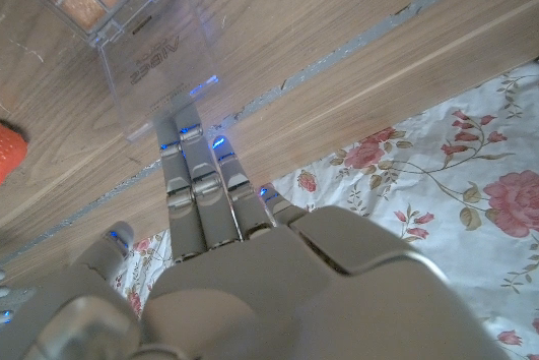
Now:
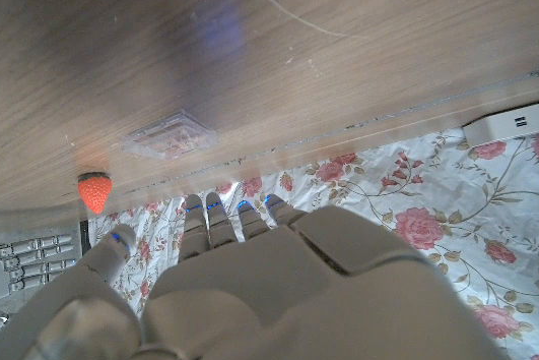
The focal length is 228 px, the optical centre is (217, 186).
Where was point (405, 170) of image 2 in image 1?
[472, 130]
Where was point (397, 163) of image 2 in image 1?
[456, 125]
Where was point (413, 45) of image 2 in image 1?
out of view
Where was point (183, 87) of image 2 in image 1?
out of view
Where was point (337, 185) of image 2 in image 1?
[378, 169]
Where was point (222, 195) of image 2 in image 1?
hidden
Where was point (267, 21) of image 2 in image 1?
out of view
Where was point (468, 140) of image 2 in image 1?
out of view
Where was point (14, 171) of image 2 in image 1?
out of view
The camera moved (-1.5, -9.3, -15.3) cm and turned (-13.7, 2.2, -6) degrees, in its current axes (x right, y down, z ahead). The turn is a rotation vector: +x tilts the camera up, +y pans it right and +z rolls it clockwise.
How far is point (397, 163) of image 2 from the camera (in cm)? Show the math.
Same point in image 1: (456, 125)
Lens distortion: small, but non-square pixels can throw off triangulation
Depth ≈ 51.8 cm
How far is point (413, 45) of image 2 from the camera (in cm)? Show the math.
Same point in image 1: out of view, so can't triangulate
Depth ≈ 15.7 cm
